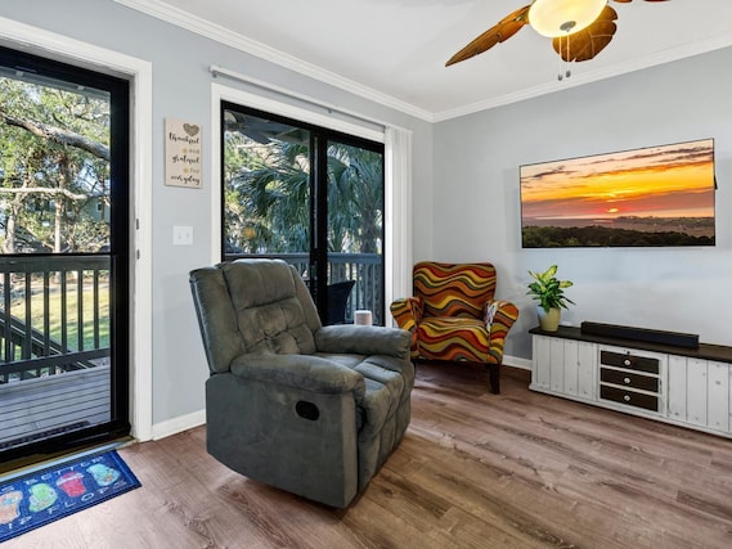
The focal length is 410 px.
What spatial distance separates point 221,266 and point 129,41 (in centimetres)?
136

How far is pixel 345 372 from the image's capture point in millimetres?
1584

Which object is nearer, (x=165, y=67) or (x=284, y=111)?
(x=165, y=67)

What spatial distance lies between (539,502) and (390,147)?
2973 mm

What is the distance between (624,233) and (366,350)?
7.27ft

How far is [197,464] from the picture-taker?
205 cm

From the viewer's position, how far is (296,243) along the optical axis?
10.4 feet

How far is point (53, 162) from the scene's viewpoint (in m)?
2.22

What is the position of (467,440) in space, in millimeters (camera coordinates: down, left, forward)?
(945, -578, 2319)

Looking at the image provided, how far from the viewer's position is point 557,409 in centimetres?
280

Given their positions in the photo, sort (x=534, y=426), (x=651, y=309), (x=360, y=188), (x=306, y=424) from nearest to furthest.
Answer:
1. (x=306, y=424)
2. (x=534, y=426)
3. (x=651, y=309)
4. (x=360, y=188)

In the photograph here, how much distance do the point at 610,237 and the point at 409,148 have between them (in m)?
1.87

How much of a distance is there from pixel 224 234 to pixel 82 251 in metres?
0.80

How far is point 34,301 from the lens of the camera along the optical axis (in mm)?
2656

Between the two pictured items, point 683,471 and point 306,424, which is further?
point 683,471

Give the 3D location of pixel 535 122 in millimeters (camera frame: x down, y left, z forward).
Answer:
(-1321, -1477, 3549)

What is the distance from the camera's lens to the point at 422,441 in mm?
2298

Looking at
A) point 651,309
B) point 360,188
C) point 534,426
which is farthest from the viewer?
point 360,188

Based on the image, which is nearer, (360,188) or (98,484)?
(98,484)

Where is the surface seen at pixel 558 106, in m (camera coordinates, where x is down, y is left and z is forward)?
(-1.41, -1.62, 3.42)

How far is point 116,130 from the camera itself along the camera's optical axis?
7.61 feet

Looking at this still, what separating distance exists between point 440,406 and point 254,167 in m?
2.15

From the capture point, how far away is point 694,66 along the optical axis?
9.22ft
